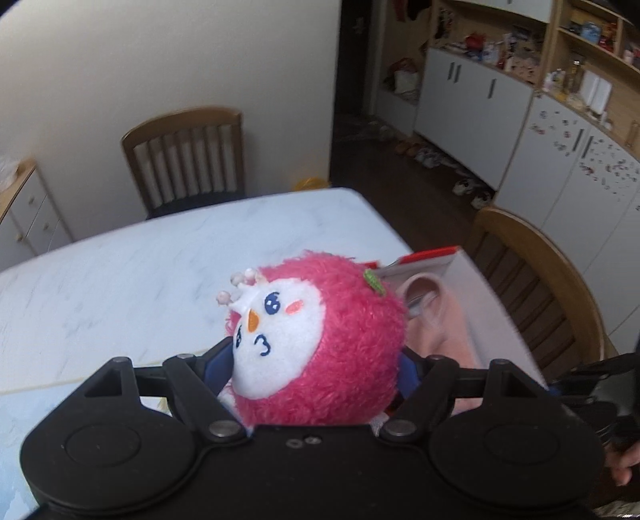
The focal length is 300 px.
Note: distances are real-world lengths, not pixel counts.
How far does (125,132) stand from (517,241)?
1.274 meters

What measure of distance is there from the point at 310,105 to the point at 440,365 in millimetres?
1232

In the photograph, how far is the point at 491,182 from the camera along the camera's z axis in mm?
1723

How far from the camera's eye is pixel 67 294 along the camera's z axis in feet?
1.246

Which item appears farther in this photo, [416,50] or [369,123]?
[369,123]

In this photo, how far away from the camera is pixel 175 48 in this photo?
709 millimetres

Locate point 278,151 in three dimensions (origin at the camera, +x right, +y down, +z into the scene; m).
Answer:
(-0.164, -0.524, 1.208)

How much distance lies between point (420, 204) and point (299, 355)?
196.0cm

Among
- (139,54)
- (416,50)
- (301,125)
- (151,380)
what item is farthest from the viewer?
(416,50)

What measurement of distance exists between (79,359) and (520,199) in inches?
83.48

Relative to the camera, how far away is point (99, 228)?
1.077 meters

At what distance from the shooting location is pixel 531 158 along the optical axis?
1.338 metres

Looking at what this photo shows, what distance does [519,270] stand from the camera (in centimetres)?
54.8

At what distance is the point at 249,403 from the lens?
0.384 ft

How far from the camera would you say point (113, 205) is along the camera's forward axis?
1.041 metres

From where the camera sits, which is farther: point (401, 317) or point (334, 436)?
point (401, 317)

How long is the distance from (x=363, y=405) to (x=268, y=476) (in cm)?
7.4

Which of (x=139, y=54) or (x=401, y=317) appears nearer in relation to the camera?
(x=401, y=317)

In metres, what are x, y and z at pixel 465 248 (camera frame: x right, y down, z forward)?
(0.355, -0.058, 0.643)

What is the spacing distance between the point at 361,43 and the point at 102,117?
252.4cm

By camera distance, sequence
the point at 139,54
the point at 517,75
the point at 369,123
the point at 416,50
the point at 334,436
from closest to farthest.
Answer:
the point at 334,436
the point at 139,54
the point at 517,75
the point at 416,50
the point at 369,123

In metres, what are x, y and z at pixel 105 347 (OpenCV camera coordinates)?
(-0.297, 0.105, 0.332)

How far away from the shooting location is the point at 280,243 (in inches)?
18.76
